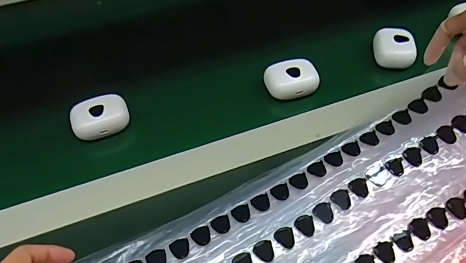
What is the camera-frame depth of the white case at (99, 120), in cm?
41.7
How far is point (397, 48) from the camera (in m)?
0.46
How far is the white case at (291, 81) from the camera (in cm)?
44.4
